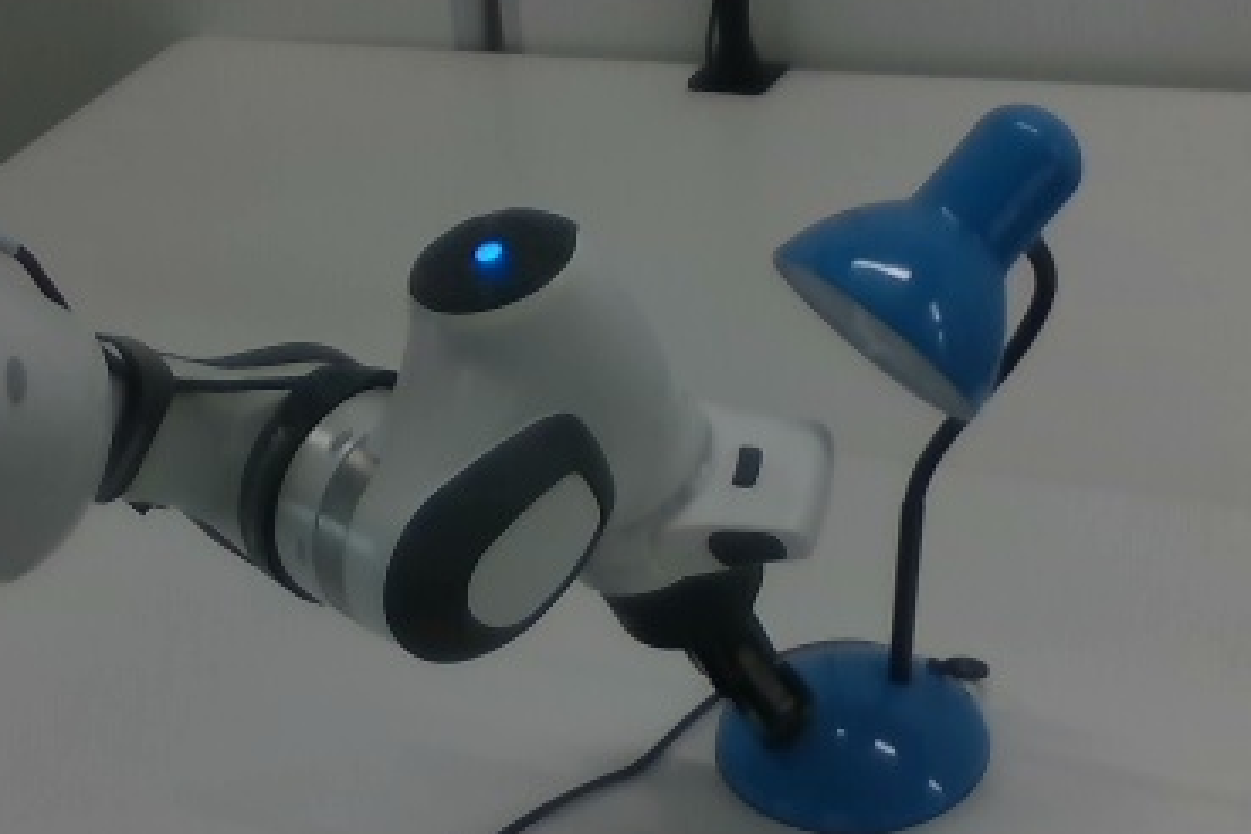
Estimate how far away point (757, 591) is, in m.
0.937
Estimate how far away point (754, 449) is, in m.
0.879
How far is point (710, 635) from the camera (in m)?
0.931
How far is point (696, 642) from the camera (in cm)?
93.4
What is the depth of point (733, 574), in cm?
91.9
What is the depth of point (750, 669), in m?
0.949
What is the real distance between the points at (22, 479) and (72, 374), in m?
0.038
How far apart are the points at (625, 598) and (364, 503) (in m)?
0.170
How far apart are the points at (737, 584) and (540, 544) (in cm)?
15.5
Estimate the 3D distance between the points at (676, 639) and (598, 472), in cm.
14.4
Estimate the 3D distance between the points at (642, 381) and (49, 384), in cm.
27.7
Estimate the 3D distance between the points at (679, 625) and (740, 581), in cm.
3.4
